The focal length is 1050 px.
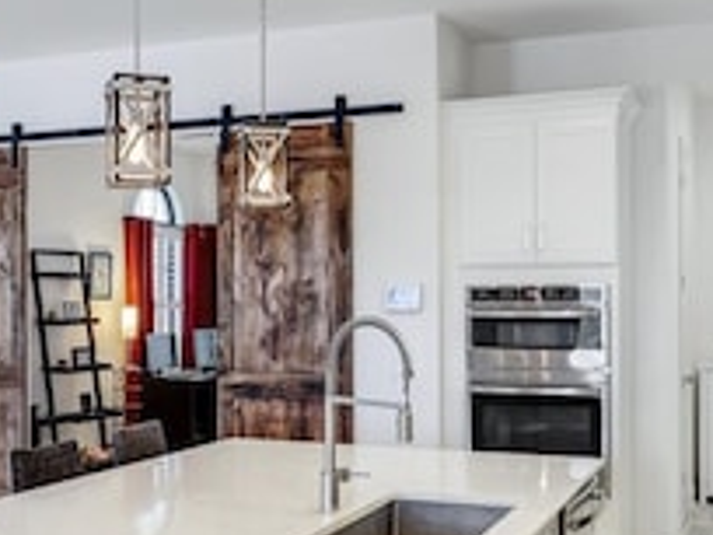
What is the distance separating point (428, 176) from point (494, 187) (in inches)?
13.6

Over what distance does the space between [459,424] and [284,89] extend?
2.02 m

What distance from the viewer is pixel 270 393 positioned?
18.4 ft

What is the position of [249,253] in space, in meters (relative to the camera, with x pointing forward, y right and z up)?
(5.69, -0.58, 0.07)

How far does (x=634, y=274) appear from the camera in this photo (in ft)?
18.9

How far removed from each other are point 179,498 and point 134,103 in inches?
48.6

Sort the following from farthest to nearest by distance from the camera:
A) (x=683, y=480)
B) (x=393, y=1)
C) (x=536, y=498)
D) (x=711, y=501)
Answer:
(x=711, y=501) → (x=683, y=480) → (x=393, y=1) → (x=536, y=498)

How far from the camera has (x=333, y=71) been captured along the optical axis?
5609 millimetres

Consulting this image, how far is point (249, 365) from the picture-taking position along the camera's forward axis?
5653 mm

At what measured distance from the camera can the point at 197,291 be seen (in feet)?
31.3

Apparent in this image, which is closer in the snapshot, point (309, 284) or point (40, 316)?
point (309, 284)

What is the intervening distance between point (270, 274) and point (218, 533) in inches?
125

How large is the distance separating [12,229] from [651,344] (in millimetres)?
3796

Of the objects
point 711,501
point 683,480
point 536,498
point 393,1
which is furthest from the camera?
point 711,501

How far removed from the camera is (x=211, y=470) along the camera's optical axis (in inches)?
138

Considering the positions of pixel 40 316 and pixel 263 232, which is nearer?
pixel 263 232

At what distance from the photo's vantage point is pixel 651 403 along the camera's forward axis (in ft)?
19.3

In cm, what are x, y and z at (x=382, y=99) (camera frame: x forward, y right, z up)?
(552, 13, 87)

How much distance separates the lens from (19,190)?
6282 mm

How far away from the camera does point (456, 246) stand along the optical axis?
17.9ft

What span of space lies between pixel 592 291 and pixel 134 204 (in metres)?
4.89

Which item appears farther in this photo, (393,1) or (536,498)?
(393,1)

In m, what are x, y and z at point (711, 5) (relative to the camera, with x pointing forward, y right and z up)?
(5.26, 1.74, 1.28)
